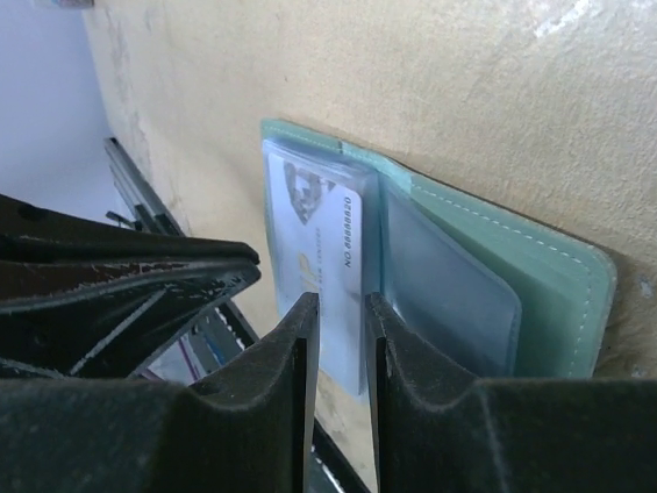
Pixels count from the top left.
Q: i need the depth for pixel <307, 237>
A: 16.9 cm
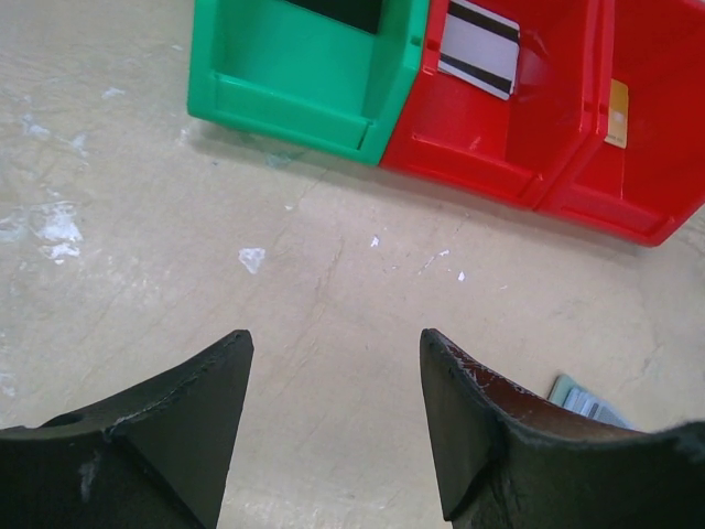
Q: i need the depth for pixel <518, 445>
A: 6.2 cm
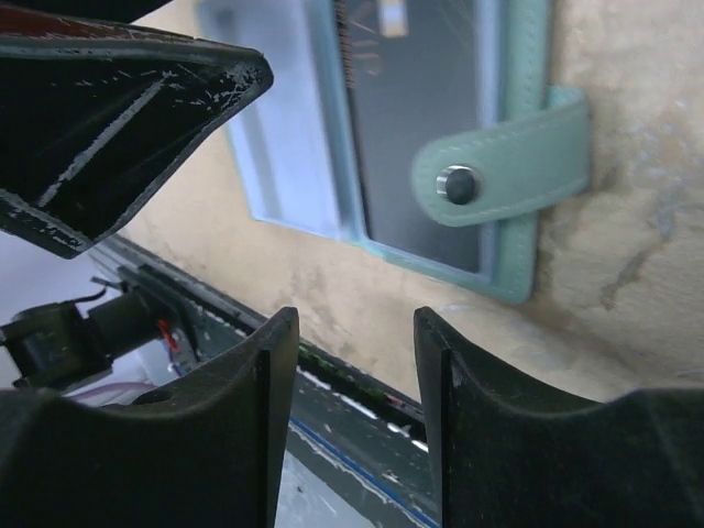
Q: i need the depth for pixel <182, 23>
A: 21.5 cm
